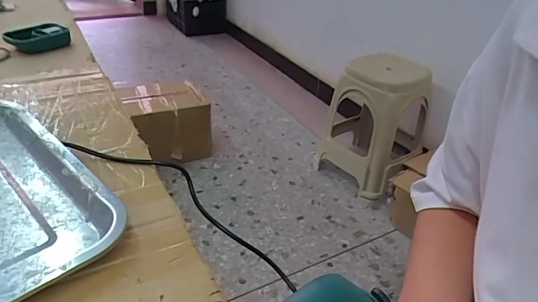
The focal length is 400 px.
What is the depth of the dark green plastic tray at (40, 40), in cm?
65.7
